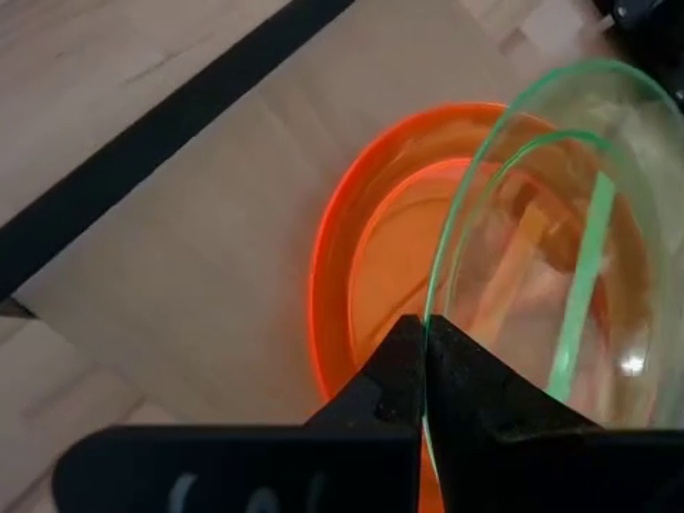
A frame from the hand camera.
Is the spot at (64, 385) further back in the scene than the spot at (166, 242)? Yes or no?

yes

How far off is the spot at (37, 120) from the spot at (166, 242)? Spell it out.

seven inches

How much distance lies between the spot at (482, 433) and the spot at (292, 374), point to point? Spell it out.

four inches

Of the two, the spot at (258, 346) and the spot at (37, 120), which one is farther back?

the spot at (37, 120)

